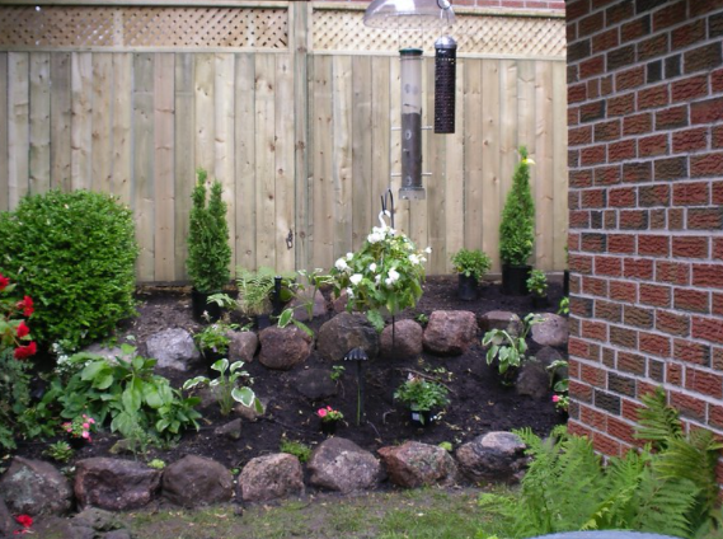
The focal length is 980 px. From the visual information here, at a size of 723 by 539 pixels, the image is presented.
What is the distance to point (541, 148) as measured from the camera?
8832mm

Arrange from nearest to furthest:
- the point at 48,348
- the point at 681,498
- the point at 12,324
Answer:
the point at 681,498 < the point at 12,324 < the point at 48,348

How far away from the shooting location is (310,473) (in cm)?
586

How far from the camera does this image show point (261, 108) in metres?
8.31

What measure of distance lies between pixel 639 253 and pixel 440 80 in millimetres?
4196

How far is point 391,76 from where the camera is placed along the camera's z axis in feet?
27.9

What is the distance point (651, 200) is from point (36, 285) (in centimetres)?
474

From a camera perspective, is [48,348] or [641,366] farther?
[48,348]

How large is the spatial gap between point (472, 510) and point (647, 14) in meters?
3.05

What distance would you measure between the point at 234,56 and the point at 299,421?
341 cm

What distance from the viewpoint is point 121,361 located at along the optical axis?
20.9 ft

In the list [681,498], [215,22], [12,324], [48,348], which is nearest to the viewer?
[681,498]

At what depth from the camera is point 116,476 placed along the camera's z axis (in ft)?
17.9

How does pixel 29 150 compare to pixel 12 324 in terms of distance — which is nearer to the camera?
pixel 12 324

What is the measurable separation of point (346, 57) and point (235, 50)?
3.11 feet

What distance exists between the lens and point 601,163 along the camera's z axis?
12.0 feet

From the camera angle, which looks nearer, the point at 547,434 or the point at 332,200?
the point at 547,434

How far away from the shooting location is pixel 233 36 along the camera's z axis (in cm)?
832

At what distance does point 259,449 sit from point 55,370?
1.61 m

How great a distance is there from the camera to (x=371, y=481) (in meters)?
5.89

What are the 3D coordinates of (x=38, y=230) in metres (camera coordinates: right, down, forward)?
(-2.30, -0.28, 6.92)

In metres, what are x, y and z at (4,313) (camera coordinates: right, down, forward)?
(-2.47, 0.30, 6.70)

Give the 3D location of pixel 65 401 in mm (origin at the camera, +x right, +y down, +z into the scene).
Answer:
(-1890, 840, 6190)
